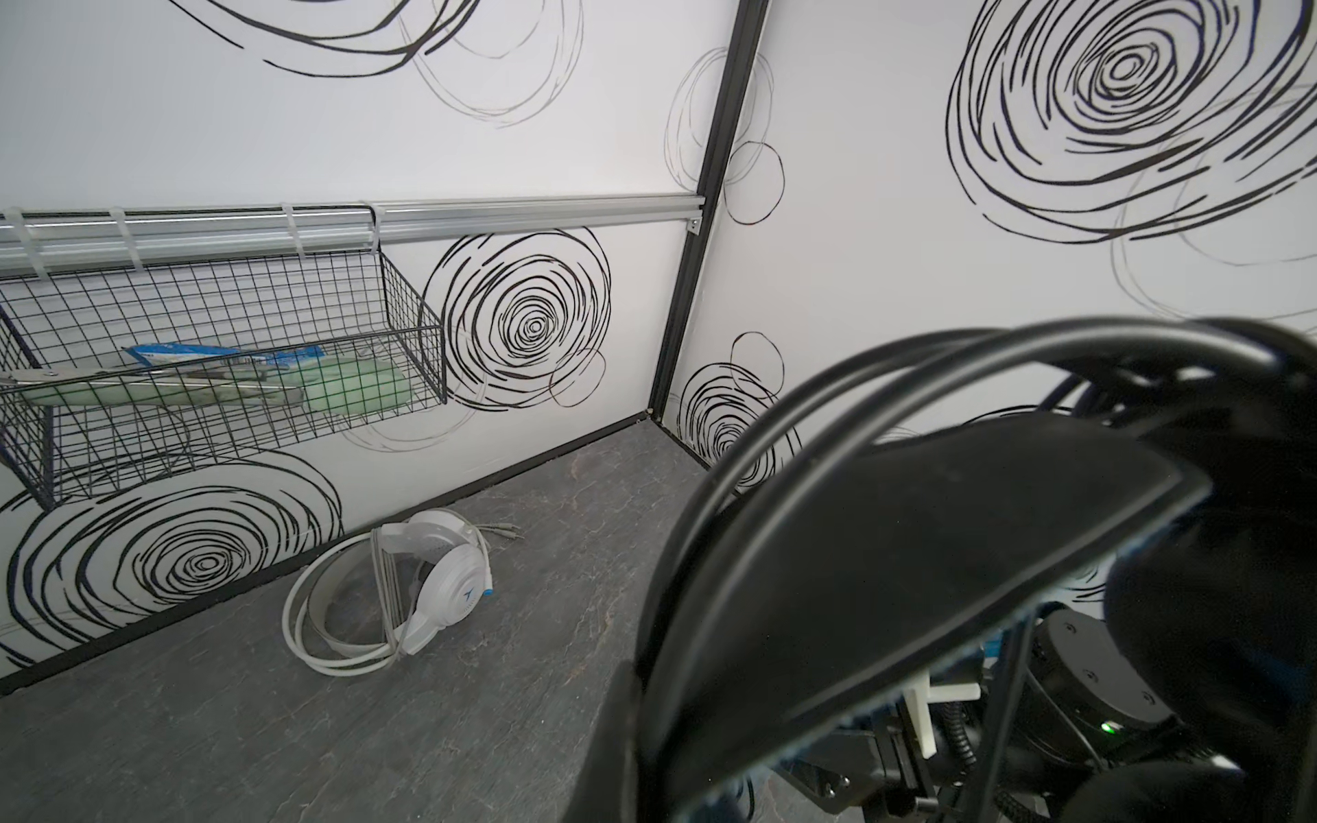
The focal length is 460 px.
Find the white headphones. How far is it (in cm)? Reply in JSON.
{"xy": [436, 535], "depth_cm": 60.4}
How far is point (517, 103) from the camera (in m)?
0.531
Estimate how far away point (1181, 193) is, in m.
0.426
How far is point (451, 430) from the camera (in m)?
0.725
